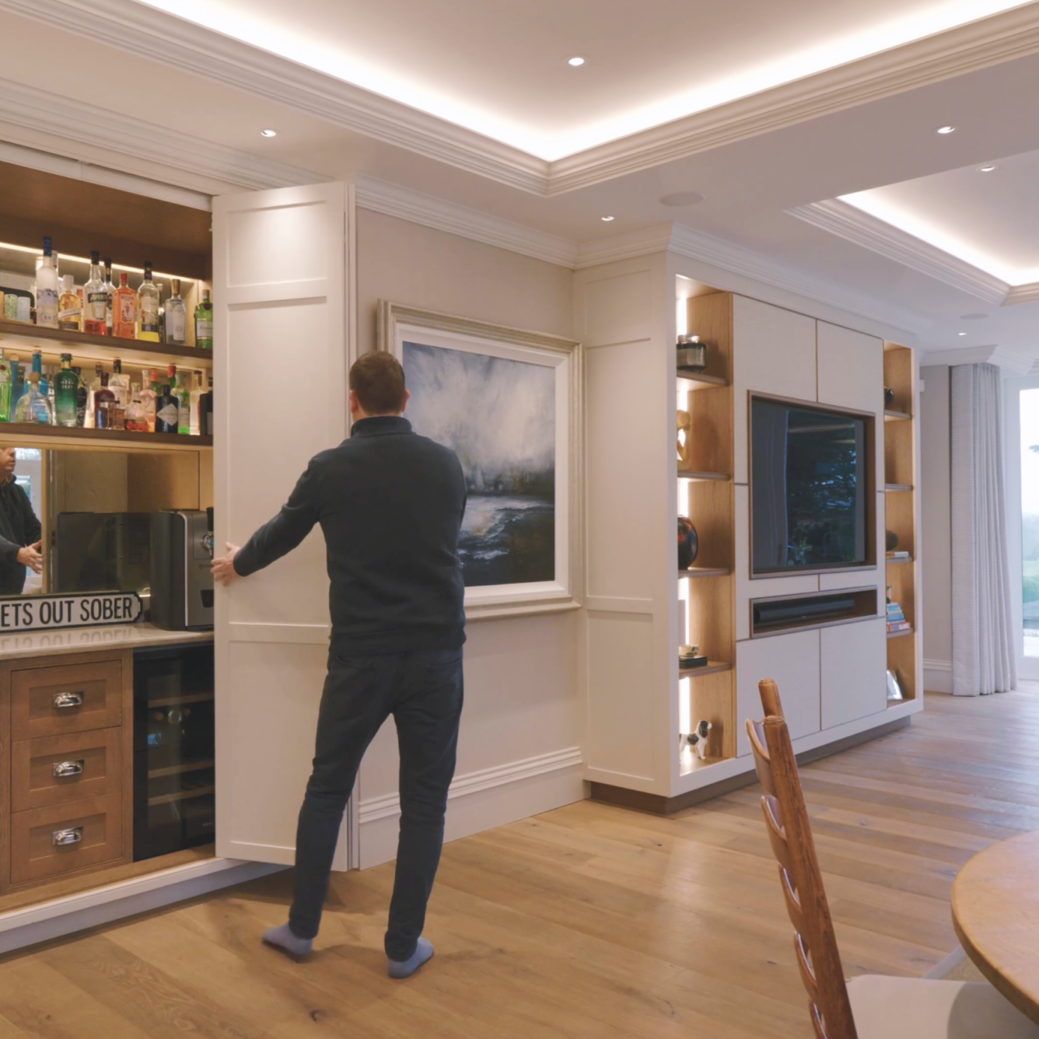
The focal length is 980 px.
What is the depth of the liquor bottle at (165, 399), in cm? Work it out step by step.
Edges: (169, 366), (171, 433)
Real size ≈ 24.8 cm
Size in pixels = sqrt((171 - 169)^2 + (433 - 366)^2) = 67 px
Distance from the camera = focal length * real size / size in pixels = 980 * 24.8 / 67 = 362.7 cm
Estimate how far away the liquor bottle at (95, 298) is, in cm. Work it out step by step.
Edges: (97, 251), (97, 334)
Real size ≈ 29.3 cm
Size in pixels = 334 - 251 = 83 px
Distance from the camera = focal length * real size / size in pixels = 980 * 29.3 / 83 = 346.0 cm
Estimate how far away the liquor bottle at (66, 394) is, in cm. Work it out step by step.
Edges: (67, 353), (67, 426)
Real size ≈ 25.2 cm
Size in pixels = 426 - 353 = 73 px
Distance from the camera = focal length * real size / size in pixels = 980 * 25.2 / 73 = 338.3 cm
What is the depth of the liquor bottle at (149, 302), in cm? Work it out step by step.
Edges: (149, 261), (148, 341)
Real size ≈ 28.9 cm
Size in pixels = sqrt((149 - 148)^2 + (341 - 261)^2) = 80 px
Distance from the camera = focal length * real size / size in pixels = 980 * 28.9 / 80 = 354.0 cm
